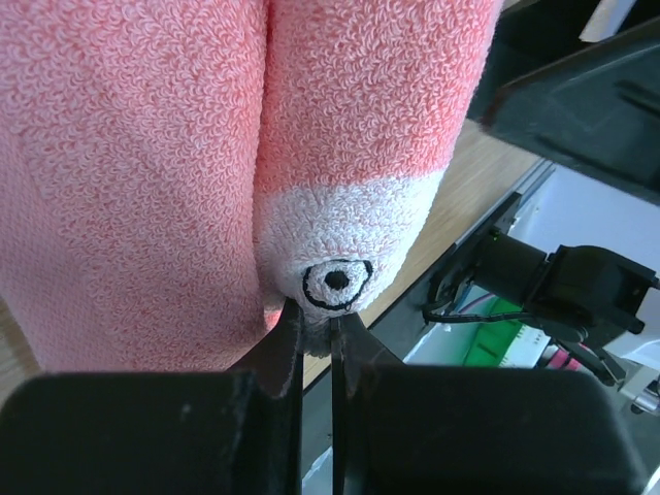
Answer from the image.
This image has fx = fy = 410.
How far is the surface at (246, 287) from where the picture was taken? About 12.3 centimeters.
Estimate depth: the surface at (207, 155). About 9.6 centimeters.
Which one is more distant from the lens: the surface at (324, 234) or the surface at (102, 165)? The surface at (324, 234).
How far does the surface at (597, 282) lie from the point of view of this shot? About 35.0 centimeters.
